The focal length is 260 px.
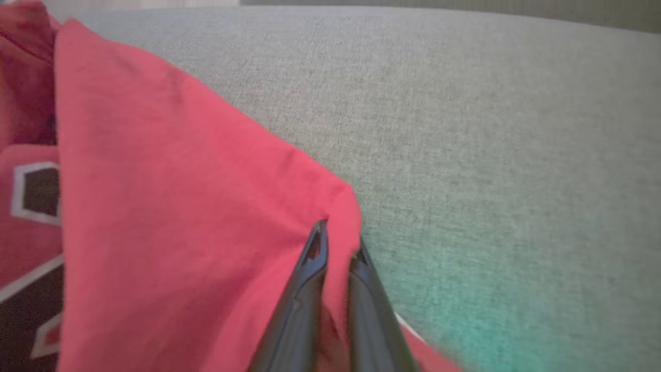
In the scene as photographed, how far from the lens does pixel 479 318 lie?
0.092m

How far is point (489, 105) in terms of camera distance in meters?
0.131

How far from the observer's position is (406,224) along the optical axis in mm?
107

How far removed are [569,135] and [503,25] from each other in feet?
0.324

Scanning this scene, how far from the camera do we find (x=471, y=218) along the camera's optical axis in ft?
0.347

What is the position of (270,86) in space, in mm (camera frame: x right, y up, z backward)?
(-36, 71, -150)

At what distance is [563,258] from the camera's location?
9.7cm

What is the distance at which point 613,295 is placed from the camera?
9.1 cm

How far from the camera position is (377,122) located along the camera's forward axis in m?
0.131

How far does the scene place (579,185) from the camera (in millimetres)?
109

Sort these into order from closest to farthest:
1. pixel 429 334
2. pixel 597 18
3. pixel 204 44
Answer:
pixel 429 334 → pixel 204 44 → pixel 597 18

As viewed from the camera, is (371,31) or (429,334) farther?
(371,31)

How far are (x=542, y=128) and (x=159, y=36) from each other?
0.266 metres

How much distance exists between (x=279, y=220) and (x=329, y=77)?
0.313ft

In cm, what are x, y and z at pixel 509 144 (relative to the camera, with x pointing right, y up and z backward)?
(8.5, 3.0, -12.0)

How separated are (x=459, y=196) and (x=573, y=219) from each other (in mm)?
47

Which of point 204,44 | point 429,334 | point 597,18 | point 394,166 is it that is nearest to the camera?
point 429,334

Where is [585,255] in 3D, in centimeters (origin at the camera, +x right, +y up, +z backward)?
(10.1, -1.9, -9.7)

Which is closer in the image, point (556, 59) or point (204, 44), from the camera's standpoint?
point (556, 59)

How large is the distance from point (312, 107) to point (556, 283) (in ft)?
0.443

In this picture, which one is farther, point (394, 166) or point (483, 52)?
point (483, 52)

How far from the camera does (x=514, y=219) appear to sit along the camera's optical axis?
0.104m
